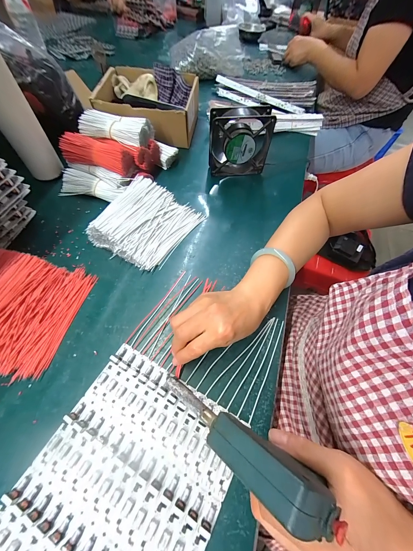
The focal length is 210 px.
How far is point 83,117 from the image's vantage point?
450 millimetres

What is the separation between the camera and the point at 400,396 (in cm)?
16.7

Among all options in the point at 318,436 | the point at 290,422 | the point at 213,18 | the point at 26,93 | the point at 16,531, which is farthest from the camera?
the point at 213,18

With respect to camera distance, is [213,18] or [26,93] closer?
[26,93]

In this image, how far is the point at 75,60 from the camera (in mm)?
820

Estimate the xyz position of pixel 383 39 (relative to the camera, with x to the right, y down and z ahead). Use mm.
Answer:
(496, -661, 604)

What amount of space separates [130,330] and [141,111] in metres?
0.462

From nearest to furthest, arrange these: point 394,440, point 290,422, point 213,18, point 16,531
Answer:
point 394,440, point 16,531, point 290,422, point 213,18

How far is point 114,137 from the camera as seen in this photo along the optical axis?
0.432 m

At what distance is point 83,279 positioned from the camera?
0.346 m

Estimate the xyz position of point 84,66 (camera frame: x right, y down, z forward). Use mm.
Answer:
(-458, -780, 804)

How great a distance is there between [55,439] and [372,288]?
1.222 ft

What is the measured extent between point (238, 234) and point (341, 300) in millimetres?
210

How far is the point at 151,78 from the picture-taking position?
53.7 centimetres

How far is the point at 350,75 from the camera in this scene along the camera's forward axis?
76.4 centimetres

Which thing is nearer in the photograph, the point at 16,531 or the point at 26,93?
the point at 16,531

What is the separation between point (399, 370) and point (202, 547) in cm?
24.1

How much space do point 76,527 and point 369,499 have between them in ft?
0.855

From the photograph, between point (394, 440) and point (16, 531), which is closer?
point (394, 440)

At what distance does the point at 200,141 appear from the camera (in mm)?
549

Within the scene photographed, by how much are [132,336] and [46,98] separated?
0.534 metres

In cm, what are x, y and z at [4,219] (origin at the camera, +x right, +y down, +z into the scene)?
(-33.8, -9.3, 35.7)

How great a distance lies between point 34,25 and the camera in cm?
76.5
